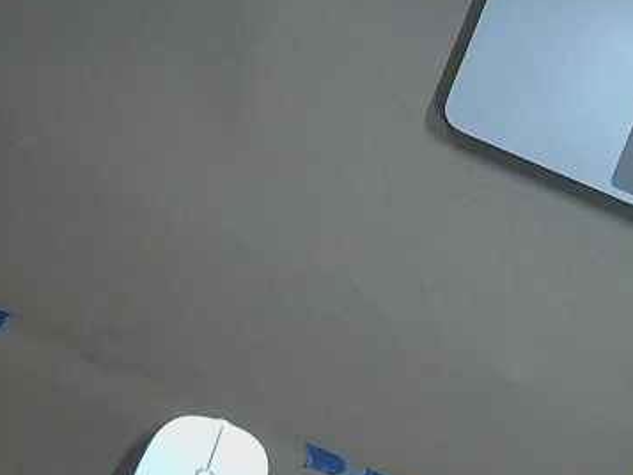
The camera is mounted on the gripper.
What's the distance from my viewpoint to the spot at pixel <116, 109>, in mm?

364 mm

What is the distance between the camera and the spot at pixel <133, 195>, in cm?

36.7 cm

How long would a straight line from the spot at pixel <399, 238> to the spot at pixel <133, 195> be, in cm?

11.9 cm

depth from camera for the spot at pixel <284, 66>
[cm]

36.6 cm

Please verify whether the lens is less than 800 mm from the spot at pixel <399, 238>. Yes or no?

yes

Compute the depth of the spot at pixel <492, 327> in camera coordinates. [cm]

37.7 cm

